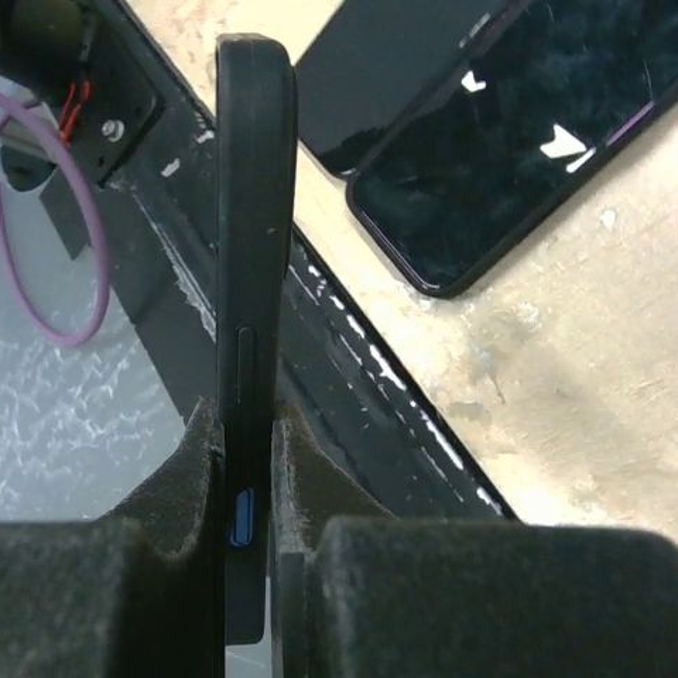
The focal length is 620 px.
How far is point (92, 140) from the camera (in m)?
0.390
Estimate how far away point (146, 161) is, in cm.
36.9
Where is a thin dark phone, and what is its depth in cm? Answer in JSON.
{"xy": [256, 78], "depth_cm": 9.8}
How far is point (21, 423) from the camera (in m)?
0.421
